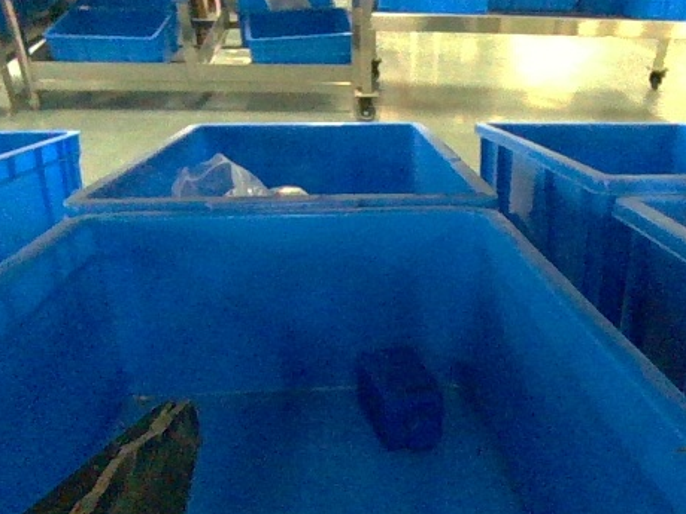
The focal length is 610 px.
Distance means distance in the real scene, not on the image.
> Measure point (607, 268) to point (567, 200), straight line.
0.099 meters.
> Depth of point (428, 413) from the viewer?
0.413 meters.
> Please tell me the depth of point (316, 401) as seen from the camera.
0.486 meters.
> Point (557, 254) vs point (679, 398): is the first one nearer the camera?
No.
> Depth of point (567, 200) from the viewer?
0.582 meters.
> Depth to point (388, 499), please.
0.385 meters.
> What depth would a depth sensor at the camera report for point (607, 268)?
0.510 meters.
